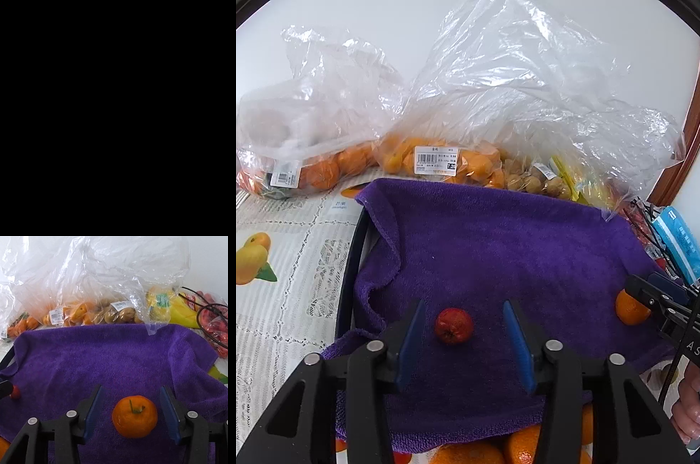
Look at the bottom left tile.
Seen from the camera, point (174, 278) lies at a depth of 6.2 inches.
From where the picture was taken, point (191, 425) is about 2.2 inches away.
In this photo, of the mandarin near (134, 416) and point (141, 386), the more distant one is point (141, 386).
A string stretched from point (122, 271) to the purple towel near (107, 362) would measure 5.6 inches.
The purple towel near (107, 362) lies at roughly 8.2 inches from the camera.
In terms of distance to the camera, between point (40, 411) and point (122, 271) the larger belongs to point (122, 271).
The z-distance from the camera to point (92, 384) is 7.1 inches.
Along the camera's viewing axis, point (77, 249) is 6.4 inches out.
